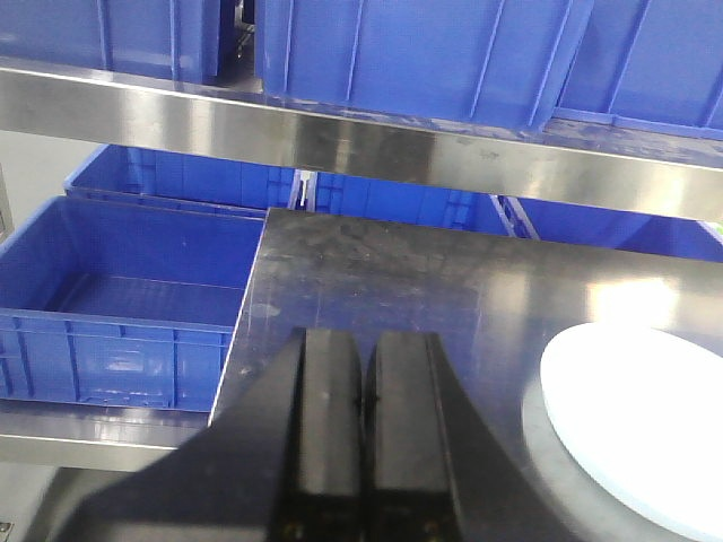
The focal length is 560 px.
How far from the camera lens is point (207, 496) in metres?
0.06

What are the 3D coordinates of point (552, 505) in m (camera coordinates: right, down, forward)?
(0.116, 0.150, 0.324)

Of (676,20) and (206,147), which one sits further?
(676,20)

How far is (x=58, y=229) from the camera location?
101.1 cm

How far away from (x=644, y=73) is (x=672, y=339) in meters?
0.37

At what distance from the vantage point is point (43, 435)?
77.7cm

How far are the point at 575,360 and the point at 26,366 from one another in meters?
0.73

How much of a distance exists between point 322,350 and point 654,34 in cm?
69.6

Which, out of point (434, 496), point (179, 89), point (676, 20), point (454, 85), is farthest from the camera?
point (676, 20)

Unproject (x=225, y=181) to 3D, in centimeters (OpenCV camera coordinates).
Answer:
(-29.1, -14.8, 132.3)

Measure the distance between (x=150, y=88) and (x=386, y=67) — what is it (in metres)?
0.23

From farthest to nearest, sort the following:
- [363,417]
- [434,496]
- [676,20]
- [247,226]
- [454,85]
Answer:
[247,226] > [676,20] > [454,85] > [363,417] > [434,496]

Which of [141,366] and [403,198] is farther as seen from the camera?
[403,198]

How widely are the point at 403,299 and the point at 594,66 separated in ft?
1.31

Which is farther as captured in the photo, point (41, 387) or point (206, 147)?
point (41, 387)

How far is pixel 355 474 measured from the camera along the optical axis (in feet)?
0.27

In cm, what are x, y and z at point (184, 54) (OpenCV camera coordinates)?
(-16.3, -18.8, 56.2)

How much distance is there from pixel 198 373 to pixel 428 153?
48.5 centimetres

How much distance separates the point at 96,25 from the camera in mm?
539

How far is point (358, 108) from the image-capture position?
1.942 ft

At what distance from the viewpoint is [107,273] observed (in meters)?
1.09

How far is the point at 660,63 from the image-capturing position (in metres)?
0.67

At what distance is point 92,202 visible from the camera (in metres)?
1.02
